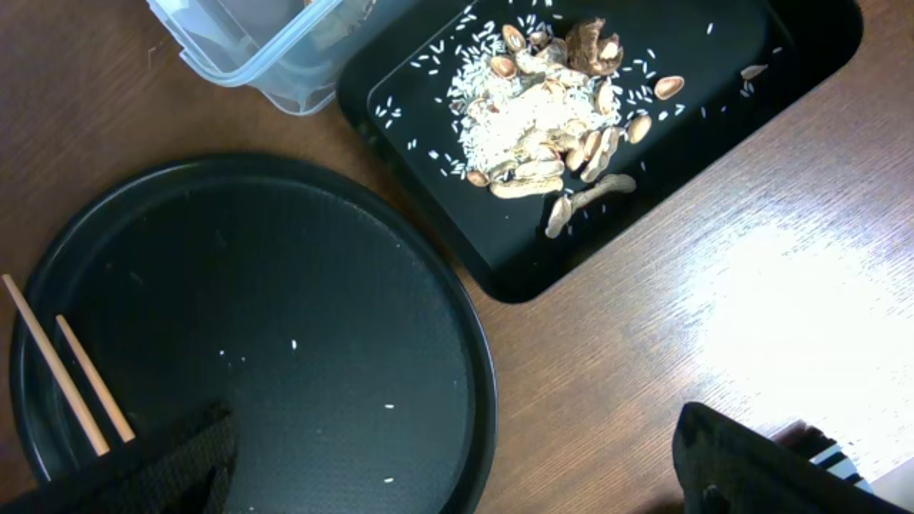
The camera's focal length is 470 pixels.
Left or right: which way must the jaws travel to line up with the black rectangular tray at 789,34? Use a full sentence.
The black rectangular tray at 789,34 lies to the gripper's right.
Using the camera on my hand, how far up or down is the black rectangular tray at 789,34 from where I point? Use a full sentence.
Looking through the wrist camera, the vertical separation between the gripper's forward line and the black rectangular tray at 789,34 is 7.8 cm up.
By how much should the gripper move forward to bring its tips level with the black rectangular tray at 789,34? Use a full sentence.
Only counting the approach direction, the black rectangular tray at 789,34 is forward of the fingertip plane by 26.0 cm.
